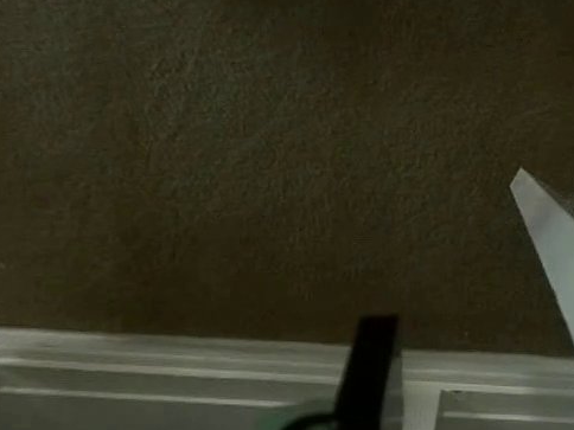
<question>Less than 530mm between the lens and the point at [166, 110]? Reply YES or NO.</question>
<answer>NO</answer>
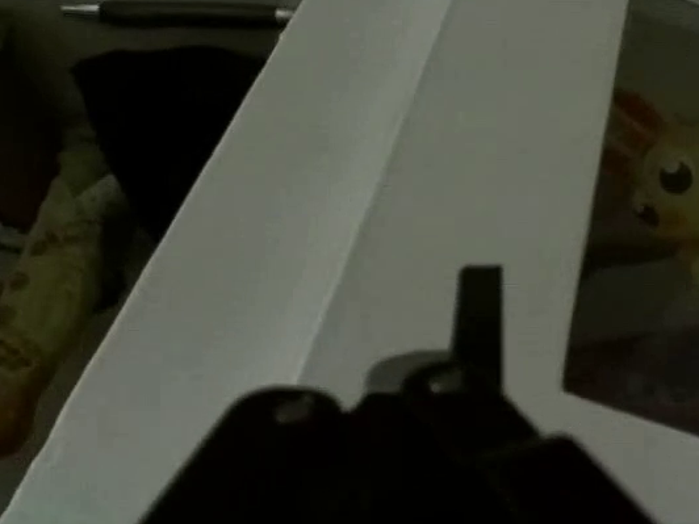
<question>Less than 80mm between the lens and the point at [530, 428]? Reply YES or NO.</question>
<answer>NO</answer>
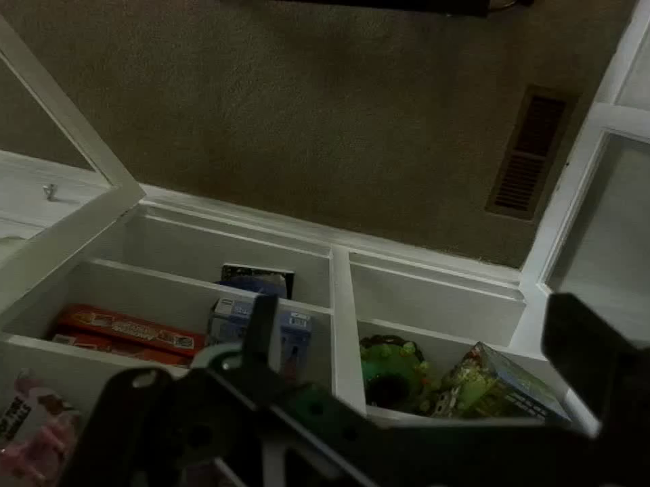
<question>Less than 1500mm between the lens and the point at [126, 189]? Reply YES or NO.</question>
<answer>YES</answer>
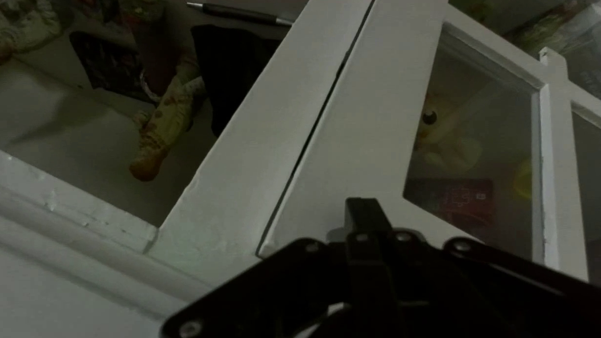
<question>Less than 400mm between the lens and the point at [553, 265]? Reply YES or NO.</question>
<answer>YES</answer>
